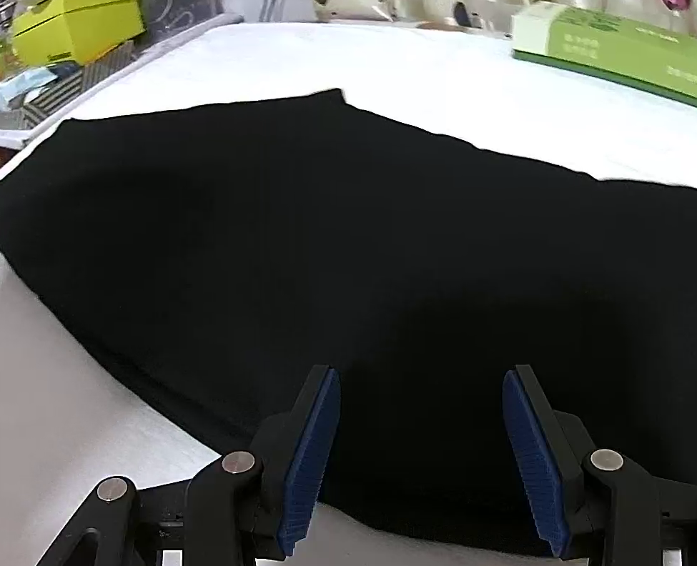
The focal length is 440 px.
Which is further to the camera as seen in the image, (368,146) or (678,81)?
(678,81)

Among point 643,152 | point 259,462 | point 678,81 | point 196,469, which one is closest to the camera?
point 259,462

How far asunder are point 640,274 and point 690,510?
0.12 meters

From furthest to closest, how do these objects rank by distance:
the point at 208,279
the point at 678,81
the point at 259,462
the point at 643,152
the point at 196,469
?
the point at 678,81 > the point at 643,152 > the point at 208,279 > the point at 196,469 > the point at 259,462

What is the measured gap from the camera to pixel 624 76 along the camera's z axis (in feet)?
1.05

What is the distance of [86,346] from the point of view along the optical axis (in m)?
0.19

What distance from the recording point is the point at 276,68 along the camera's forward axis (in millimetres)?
408

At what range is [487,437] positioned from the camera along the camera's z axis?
128 mm

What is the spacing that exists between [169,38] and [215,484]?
810 millimetres

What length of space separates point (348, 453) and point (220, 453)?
4.9cm

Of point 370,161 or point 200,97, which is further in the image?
point 200,97

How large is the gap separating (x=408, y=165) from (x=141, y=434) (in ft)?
0.61

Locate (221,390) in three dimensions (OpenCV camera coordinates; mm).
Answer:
(-48, 40, 158)

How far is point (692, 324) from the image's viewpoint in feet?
0.43

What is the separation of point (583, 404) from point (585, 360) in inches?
0.70

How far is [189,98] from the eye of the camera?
382 millimetres

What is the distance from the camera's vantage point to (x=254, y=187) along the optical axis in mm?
240

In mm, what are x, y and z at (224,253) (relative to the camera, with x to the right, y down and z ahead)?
(-60, -14, 207)

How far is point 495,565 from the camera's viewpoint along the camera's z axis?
0.360ft

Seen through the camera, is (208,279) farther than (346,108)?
No

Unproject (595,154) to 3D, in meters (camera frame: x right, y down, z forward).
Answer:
(0.161, -0.086, 0.250)

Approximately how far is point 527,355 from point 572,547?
91 millimetres

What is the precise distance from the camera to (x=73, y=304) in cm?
20.4
